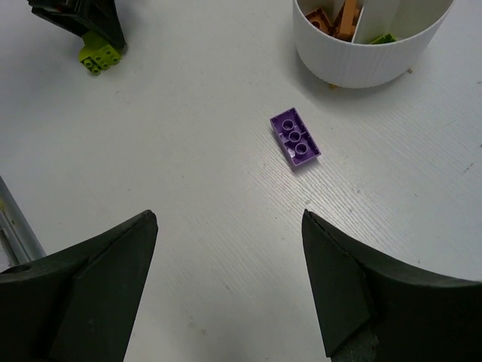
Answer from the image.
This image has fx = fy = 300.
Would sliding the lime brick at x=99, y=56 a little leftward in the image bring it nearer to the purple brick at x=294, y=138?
no

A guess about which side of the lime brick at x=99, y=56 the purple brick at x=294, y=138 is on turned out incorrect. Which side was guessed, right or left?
left

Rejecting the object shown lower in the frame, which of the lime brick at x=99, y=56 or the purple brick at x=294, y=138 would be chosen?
the lime brick

